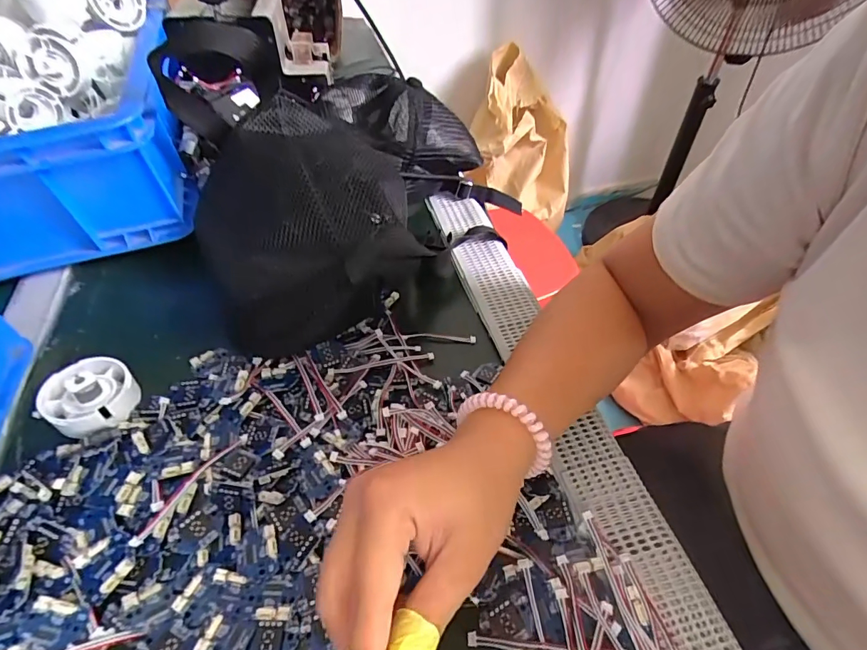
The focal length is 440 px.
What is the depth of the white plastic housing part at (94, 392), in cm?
31.0
